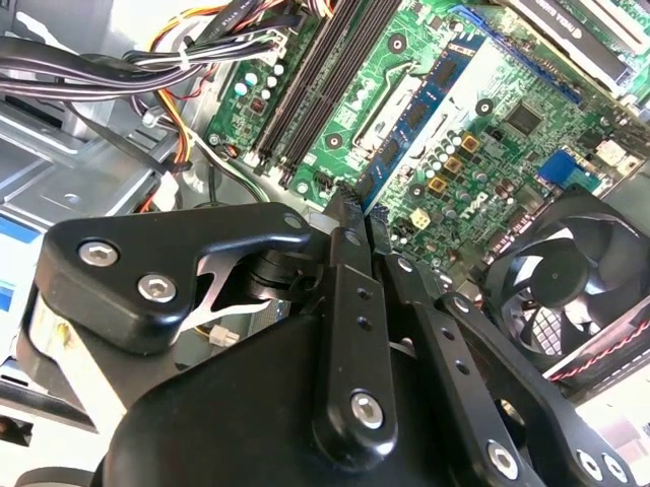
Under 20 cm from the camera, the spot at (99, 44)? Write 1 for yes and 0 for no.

0

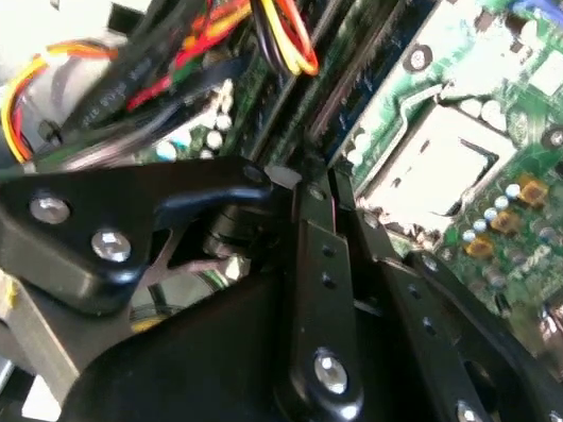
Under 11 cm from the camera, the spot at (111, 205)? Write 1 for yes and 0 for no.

1

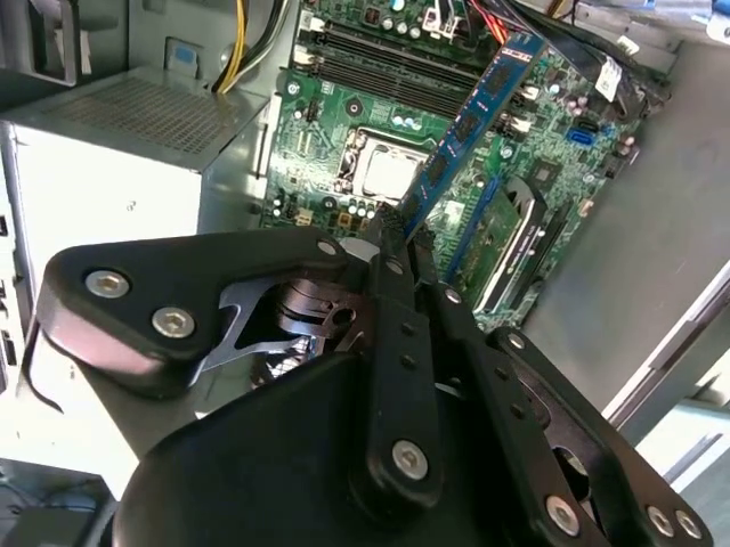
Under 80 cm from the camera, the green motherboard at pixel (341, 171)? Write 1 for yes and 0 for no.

1

